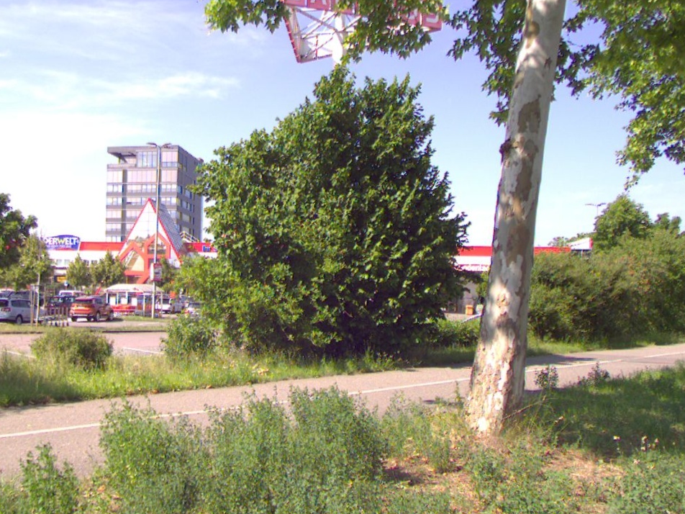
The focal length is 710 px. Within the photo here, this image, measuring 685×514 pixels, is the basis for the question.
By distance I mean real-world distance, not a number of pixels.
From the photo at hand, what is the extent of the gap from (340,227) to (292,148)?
7.45 ft

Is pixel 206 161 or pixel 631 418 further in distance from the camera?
pixel 206 161

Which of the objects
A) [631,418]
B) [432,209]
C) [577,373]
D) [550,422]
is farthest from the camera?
[432,209]

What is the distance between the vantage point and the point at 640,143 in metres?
19.1

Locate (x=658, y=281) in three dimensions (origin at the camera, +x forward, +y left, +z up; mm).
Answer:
(32892, -12878, -1040)

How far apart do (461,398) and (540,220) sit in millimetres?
1750

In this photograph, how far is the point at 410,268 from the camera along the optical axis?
16.4m

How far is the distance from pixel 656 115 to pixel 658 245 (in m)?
19.2

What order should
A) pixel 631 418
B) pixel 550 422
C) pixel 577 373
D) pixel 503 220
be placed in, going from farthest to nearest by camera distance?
pixel 577 373 > pixel 631 418 > pixel 550 422 > pixel 503 220

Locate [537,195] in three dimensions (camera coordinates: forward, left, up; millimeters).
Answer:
(6835, -1682, 518)

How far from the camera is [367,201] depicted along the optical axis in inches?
636

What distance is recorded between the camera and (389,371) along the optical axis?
14.9 m

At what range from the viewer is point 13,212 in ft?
110

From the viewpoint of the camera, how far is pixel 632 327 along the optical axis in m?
33.8

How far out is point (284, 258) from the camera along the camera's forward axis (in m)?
15.4

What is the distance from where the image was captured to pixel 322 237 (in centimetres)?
1619

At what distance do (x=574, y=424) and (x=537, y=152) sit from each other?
322cm

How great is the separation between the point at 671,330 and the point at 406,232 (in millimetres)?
24479

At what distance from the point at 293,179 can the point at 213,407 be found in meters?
9.13

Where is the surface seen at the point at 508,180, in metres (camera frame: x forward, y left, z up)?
(6.87, -1.44, 0.65)

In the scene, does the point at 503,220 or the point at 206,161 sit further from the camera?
the point at 206,161

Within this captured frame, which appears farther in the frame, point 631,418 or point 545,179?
point 631,418

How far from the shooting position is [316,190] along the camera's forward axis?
16.8 metres
